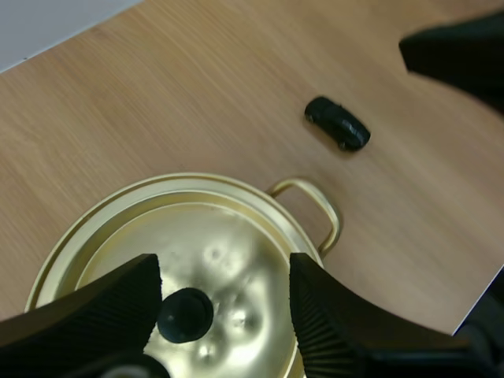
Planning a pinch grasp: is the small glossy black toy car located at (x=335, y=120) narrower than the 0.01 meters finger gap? no
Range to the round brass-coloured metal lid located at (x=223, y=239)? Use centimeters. 19
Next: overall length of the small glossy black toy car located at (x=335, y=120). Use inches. 3
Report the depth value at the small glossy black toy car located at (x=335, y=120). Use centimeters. 29
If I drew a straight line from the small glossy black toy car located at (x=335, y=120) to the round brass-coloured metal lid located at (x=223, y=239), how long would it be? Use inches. 6
